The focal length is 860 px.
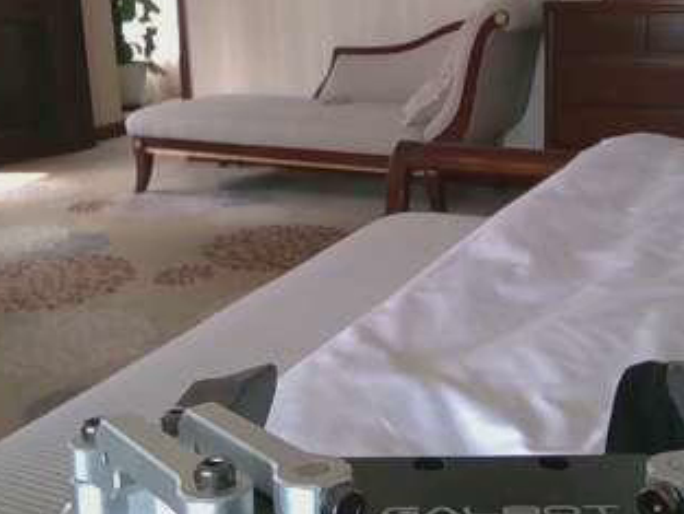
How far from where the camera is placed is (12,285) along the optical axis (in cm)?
292.9

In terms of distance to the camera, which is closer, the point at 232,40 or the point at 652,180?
the point at 652,180

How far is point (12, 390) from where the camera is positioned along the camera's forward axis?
2.199 meters

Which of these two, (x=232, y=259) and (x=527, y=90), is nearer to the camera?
(x=232, y=259)

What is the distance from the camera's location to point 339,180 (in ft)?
13.432

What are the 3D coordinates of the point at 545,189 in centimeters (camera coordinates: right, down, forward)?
(31.8, -10.6, 132.9)

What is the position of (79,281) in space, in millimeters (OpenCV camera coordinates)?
(-849, 73, 2922)

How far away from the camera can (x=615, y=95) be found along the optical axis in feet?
10.265

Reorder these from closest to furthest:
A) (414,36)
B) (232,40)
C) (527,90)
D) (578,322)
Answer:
(578,322) → (527,90) → (414,36) → (232,40)

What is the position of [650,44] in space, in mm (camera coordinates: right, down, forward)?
(1125, -774, 3016)

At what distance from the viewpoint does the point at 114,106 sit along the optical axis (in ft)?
17.289

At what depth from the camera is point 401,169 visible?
6.555 feet

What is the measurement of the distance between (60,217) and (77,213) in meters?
0.085

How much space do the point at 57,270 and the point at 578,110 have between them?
77.35 inches

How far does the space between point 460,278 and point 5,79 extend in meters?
4.261

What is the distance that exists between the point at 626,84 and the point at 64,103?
10.510 feet

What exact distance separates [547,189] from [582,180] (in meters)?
0.091

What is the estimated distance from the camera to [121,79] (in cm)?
539.5

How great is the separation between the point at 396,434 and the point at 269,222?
2.893 m

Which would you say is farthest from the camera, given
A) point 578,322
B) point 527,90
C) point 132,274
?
point 527,90

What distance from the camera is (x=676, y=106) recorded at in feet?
9.960

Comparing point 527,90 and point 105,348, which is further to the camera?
point 527,90

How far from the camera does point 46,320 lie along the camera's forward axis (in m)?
2.623
